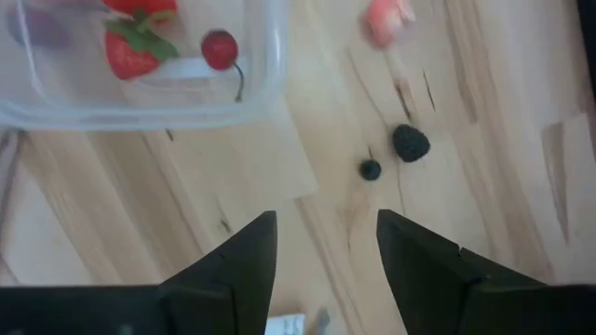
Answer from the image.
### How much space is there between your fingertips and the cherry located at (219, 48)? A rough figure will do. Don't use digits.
one hundred forty-one millimetres

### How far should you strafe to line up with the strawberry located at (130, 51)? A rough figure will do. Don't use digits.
left: one hundred six millimetres

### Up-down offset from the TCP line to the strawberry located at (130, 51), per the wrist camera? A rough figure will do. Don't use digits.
up: fifty-eight millimetres

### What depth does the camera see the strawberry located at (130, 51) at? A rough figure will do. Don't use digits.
one hundred seventy millimetres

